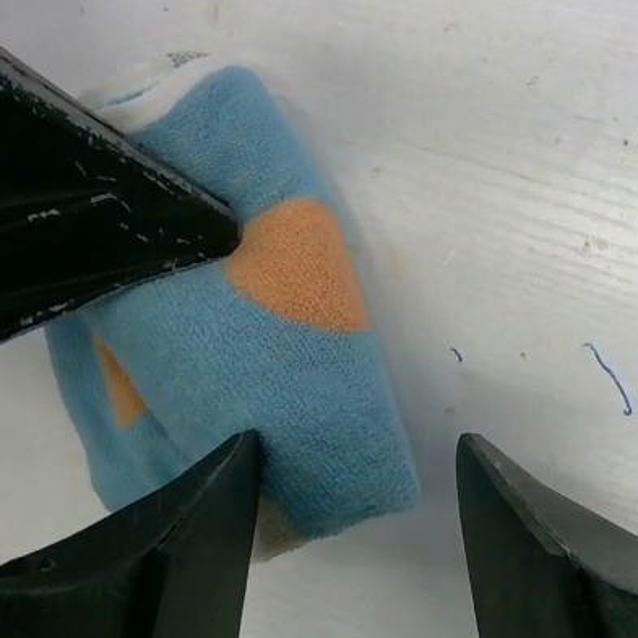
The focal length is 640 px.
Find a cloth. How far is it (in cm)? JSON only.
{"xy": [247, 341], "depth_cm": 16.0}
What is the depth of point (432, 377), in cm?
19.8
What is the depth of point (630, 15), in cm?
17.8
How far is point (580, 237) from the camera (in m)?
0.185
